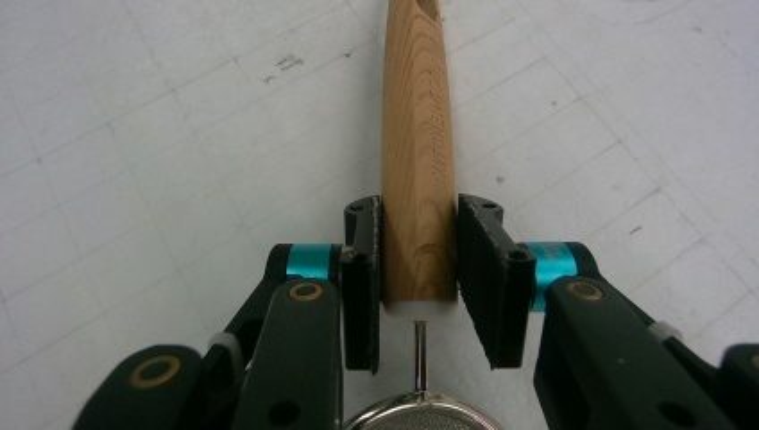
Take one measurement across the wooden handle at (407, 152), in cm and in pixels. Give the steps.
True size ≈ 1.7 cm
Edges: (383, 153), (451, 152)
Size in pixels = √((451 - 383)² + (153 - 152)²) = 68 px
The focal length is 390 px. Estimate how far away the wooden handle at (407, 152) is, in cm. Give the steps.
Distance = focal length × true size / size in pixels = 390 × 1.7 / 68 = 9.8 cm
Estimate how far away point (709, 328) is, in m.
0.113
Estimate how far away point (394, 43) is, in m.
0.113
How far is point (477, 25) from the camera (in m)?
0.142
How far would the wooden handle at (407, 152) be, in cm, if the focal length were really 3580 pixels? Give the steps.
Distance = focal length × true size / size in pixels = 3580 × 1.7 / 68 = 89.5 cm
